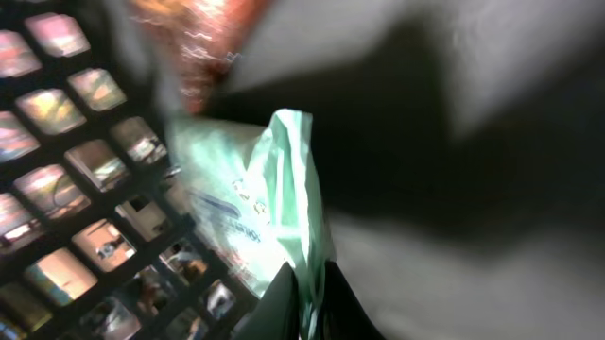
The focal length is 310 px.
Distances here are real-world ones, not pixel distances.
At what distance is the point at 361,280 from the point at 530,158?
101mm

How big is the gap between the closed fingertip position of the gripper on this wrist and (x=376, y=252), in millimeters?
44

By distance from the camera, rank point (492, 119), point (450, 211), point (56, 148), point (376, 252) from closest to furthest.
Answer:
point (492, 119) → point (450, 211) → point (376, 252) → point (56, 148)

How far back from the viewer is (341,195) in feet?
0.391

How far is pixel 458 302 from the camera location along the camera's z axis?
0.362ft

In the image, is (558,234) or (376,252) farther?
(376,252)

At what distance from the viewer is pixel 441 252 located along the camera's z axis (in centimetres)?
10.2

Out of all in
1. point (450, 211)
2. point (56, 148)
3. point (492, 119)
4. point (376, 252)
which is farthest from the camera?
point (56, 148)

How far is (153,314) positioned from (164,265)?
0.026 metres

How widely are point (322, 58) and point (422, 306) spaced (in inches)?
4.21

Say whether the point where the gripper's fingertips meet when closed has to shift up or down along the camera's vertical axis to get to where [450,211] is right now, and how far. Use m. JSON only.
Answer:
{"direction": "up", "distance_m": 0.022}

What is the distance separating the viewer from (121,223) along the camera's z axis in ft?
0.533

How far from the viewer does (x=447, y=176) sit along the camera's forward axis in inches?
3.29

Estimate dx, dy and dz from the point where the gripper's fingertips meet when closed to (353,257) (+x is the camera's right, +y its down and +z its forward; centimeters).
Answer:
(2.3, 0.6, 4.6)

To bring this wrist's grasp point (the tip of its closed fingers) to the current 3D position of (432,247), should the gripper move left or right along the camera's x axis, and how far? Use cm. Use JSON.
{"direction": "right", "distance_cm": 4.4}

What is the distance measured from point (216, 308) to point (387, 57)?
176mm

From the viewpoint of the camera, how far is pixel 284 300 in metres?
0.069

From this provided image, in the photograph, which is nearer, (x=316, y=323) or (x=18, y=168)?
(x=316, y=323)

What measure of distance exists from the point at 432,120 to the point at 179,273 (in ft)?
0.533

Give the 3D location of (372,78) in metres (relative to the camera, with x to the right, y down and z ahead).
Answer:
(0.018, -0.024, 0.080)

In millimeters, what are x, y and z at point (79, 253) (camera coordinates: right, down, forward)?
(-113, 42, 152)

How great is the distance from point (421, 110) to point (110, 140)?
15.5cm

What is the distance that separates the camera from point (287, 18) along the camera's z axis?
85 mm

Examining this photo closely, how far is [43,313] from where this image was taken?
14.3 centimetres

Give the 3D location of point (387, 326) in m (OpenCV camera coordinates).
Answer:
(0.042, 0.080, 0.157)

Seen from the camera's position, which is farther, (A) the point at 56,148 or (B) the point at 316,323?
(A) the point at 56,148

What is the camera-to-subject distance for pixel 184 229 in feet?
0.592
